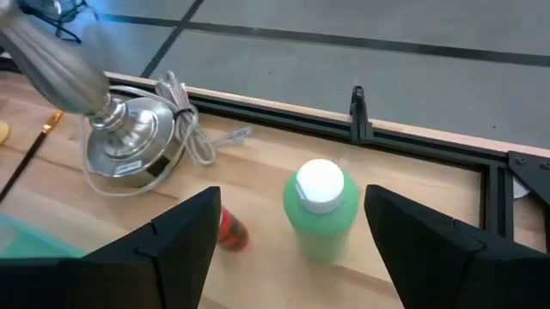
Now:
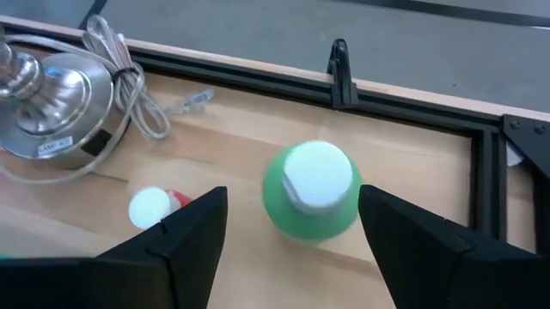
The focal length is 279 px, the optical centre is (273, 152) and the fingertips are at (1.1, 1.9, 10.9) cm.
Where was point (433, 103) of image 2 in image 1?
[443, 140]
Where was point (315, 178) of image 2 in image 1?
[318, 182]
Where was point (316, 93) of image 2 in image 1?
[338, 130]
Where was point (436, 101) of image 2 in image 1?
[447, 139]
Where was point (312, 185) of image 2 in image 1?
[316, 187]
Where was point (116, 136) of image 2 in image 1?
[173, 161]
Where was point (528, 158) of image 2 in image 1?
[534, 191]
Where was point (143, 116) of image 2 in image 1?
[195, 146]
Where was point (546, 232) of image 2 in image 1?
out of view
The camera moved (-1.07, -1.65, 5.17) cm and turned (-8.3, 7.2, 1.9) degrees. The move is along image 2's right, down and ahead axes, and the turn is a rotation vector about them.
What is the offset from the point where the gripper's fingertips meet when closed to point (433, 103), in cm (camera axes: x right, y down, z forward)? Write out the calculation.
Same point in image 1: (443, 140)
Lens distortion: small
Corrected for the turn = (443, 140) rotated by (8.3, -7.2, -1.9) degrees = (399, 96)
Disparity in x = 399 - 433 = -34 px
Pixels from centre = 399 - 273 = 126 px
Depth = (focal length × move right - pixels from centre × move ahead) / disparity = (279 × (-1.07) - 126 × 5.17) / (-34) = (-298.53 - 651.42) / (-34) = -949.95 / (-34) = 27.9 cm
Right of the camera ≈ 16.2 cm
Down from the camera ≈ -5.0 cm
From the fingertips = (right, down, depth) - fingertips = (16.2, -5.0, 27.9) - (1.1, 1.9, 10.9) = (15.1, -6.9, 17.0) cm
Would the fingertips close on that exact spot? no
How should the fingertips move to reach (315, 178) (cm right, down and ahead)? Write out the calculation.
Same point in image 1: (318, 182)
Lens distortion: small
Corrected for the turn = (318, 182) rotated by (8.3, -7.2, -1.9) degrees = (283, 140)
Disparity in y = 140 - 178 = -38 px
Pixels from centre = 140 - 152 = -12 px
Depth = (focal length × move down - pixels from centre × move ahead) / disparity = (279 × (-1.65) - (-12) × 5.17) / (-38) = (-460.35 - (-62.04)) / (-38) = -398.31 / (-38) = 10.5 cm
Right of the camera = (x - centre x) × depth / focal length = (315 - 273) × 10.5 / 279 = 1.6 cm
Down from the camera = (y - centre y) × depth / focal length = (178 - 152) × 10.5 / 279 = 1.0 cm
From the fingertips = (right, down, depth) - fingertips = (1.6, 1.0, 10.5) - (1.1, 1.9, 10.9) = (0.5, -0.9, -0.4) cm
Would the fingertips close on that exact spot? yes
